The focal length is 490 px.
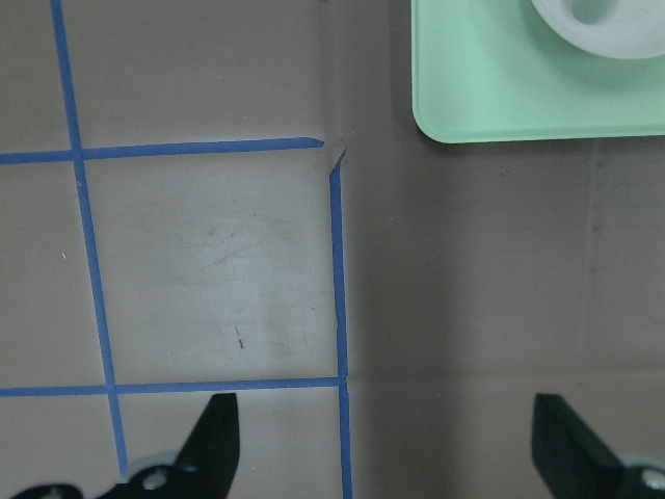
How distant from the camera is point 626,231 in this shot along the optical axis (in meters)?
0.461

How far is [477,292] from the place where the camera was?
0.476 meters

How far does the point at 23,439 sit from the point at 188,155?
35.8 centimetres

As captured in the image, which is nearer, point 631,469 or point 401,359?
point 631,469

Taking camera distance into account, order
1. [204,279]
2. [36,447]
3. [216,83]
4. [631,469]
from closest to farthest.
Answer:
1. [631,469]
2. [216,83]
3. [204,279]
4. [36,447]

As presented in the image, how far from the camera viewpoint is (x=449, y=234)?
46.4cm

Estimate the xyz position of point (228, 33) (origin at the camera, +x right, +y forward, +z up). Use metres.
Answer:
(-0.100, 0.428, 0.189)

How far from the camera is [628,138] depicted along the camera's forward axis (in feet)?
1.455

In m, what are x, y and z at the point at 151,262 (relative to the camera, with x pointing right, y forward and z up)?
(-0.185, 0.473, -0.014)

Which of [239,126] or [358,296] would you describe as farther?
[358,296]

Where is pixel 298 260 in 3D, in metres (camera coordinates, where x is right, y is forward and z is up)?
(-0.041, 0.471, -0.012)

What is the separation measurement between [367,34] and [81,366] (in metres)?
0.430

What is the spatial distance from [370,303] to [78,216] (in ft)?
0.962

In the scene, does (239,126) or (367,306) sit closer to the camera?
(239,126)

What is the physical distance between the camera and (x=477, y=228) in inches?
18.21

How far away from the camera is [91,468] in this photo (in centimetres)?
52.3

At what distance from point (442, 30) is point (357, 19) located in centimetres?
7.4

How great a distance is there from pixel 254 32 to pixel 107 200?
0.207 metres

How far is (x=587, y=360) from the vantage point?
19.24 inches

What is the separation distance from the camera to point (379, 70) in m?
0.434

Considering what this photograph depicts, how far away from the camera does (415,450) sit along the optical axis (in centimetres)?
51.2

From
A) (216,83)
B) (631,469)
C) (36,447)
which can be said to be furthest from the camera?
(36,447)

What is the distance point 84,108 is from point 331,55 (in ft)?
0.758
